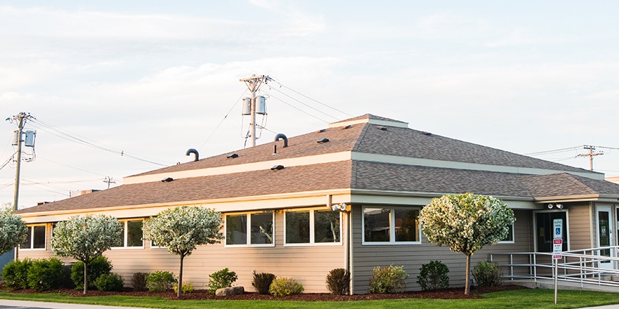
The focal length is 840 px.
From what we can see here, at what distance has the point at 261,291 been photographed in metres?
27.0

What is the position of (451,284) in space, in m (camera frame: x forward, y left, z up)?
(27.83, -4.74, -4.36)

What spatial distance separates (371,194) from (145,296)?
29.4ft

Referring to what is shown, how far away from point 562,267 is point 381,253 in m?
6.41

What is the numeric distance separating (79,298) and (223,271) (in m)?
4.98

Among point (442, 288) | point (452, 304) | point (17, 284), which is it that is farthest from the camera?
point (17, 284)

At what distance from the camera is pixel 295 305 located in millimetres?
22629

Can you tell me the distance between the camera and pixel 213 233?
28.0m

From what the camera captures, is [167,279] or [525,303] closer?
[525,303]

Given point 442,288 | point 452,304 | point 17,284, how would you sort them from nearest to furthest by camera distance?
1. point 452,304
2. point 442,288
3. point 17,284

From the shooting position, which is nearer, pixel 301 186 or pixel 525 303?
pixel 525 303

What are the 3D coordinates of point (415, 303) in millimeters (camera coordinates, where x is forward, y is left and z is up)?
(22255, -2828, -3959)

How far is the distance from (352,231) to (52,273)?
13974 mm

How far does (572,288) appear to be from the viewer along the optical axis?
26920 millimetres

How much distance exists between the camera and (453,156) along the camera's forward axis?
111ft

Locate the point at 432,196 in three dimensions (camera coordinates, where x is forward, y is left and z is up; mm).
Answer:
(27121, -4009, -1368)

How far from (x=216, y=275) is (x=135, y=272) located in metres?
6.16

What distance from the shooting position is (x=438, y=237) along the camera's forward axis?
24.2 meters

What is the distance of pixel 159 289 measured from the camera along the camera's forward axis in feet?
100

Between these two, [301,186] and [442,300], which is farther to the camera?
[301,186]

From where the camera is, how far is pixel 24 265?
3491 cm

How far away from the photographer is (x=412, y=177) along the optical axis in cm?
2886

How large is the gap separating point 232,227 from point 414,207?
677 centimetres
